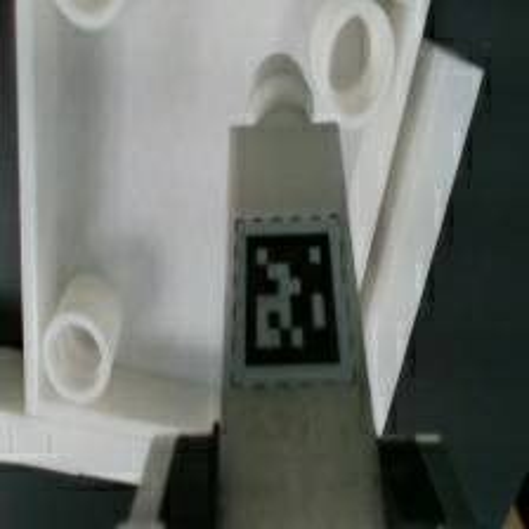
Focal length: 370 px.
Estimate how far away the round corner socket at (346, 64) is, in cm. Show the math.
Physical size ~ 3.8 cm
Edge pixels: (312, 64), (393, 64)
Apparent size = 393 - 312 = 81 px
Depth = focal length * physical size / apparent size = 370 * 3.8 / 81 = 17.4 cm
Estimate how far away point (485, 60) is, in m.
0.20
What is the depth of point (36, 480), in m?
0.25
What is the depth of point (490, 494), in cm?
29.6
